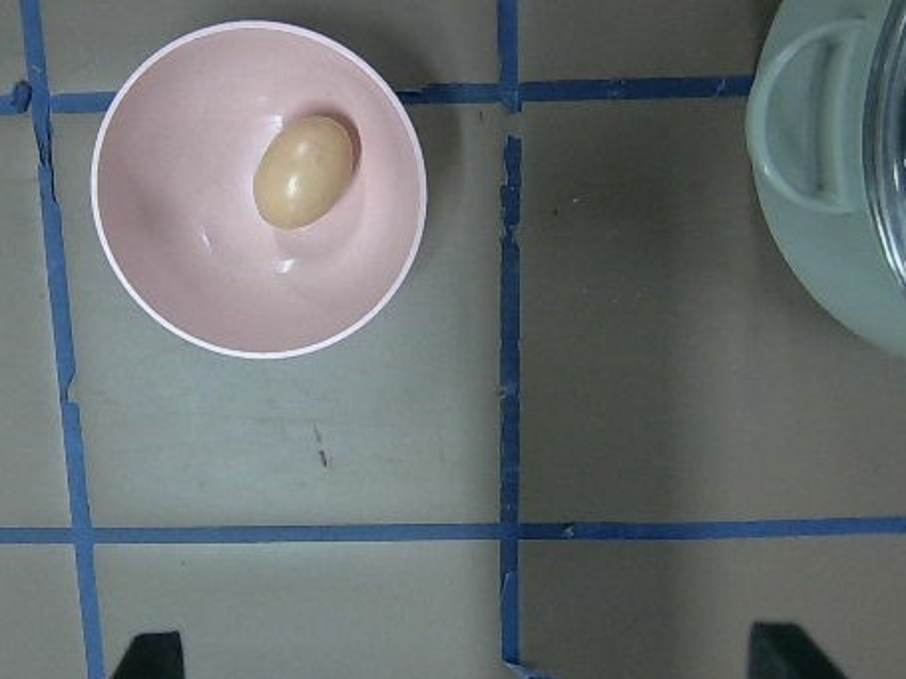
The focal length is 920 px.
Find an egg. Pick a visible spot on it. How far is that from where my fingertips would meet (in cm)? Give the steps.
Where the fingertips would meet: pixel (458, 652), depth ≈ 16.0 cm
Egg: pixel (309, 160), depth ≈ 43.4 cm
Forward = object depth - fingertip depth = 43.4 - 16.0 = 27.4 cm
Right of the fingertips ≈ -5.0 cm
Down from the fingertips ≈ -13.2 cm
Distance = √(forward² + right² + down²) = √(27.4² + (-5.0)² + (-13.2)²) = 30.8 cm
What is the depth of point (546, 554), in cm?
51.2
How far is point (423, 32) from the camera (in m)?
0.46
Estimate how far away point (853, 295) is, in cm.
40.2
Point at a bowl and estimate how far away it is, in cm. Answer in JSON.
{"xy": [243, 287], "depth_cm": 46.3}
